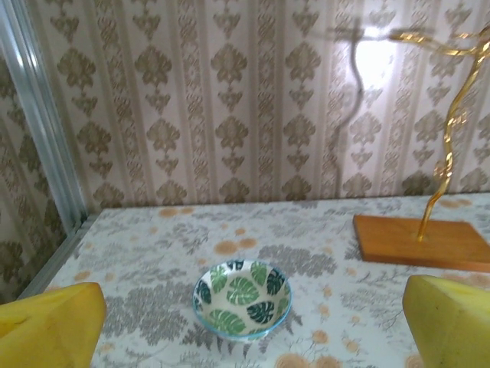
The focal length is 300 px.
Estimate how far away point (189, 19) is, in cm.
52.6
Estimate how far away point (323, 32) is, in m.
0.545
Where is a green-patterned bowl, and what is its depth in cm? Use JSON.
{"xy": [242, 298], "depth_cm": 41.5}
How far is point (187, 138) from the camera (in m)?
0.622
